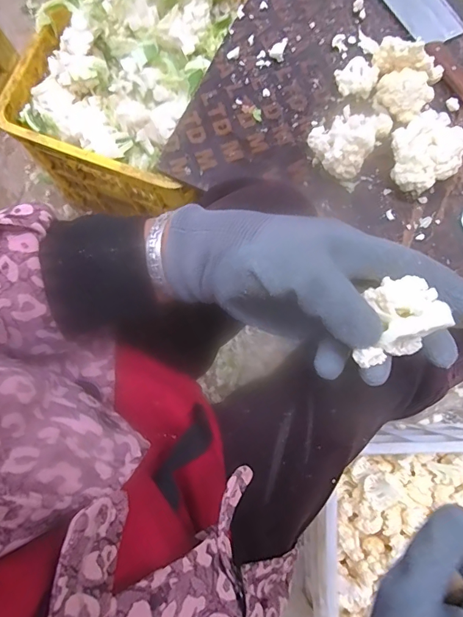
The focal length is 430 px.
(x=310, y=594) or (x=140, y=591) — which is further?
(x=310, y=594)

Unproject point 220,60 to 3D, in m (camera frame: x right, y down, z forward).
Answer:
(-0.018, -0.413, 0.726)

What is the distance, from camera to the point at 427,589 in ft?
0.820

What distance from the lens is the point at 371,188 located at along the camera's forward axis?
0.686 metres

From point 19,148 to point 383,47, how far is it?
832 mm

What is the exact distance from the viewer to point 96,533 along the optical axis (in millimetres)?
207

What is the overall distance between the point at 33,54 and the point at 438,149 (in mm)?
696

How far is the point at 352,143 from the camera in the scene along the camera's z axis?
2.010 feet

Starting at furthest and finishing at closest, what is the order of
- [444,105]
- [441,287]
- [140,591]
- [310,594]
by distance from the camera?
1. [310,594]
2. [444,105]
3. [441,287]
4. [140,591]

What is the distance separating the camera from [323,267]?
9.57 inches

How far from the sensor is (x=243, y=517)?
0.395m

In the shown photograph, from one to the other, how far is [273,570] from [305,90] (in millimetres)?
692

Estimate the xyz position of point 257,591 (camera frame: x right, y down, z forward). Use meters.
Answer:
(0.024, 0.263, 0.395)

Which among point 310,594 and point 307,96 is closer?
point 307,96

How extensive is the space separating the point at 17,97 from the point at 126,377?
639 mm

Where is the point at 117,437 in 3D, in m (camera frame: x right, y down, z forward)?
(-0.074, 0.084, 0.279)

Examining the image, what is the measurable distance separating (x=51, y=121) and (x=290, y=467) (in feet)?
2.265

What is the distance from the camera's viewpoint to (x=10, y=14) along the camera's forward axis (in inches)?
44.18

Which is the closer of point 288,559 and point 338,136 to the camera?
point 288,559

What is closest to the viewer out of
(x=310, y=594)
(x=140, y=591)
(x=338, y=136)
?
(x=140, y=591)

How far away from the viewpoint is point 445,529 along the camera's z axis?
0.263 metres

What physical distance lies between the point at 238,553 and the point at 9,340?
10.60 inches

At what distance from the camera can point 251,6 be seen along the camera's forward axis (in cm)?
75.0
